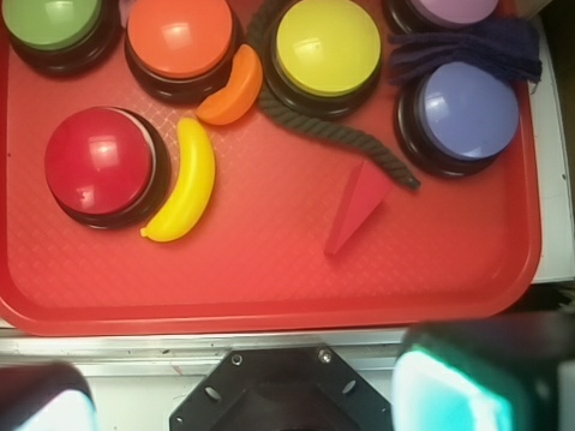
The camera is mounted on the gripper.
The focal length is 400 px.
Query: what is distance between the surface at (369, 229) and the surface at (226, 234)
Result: 10.4 cm
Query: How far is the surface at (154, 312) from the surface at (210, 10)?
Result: 20.8 cm
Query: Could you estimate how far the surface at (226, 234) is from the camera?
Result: 28.3 cm
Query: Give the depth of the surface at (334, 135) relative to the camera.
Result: 28.6 cm
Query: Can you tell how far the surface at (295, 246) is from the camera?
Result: 28.7 cm
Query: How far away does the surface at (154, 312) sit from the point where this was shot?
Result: 26.5 cm
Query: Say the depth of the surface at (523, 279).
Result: 28.7 cm
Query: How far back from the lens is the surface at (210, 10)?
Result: 26.3 cm
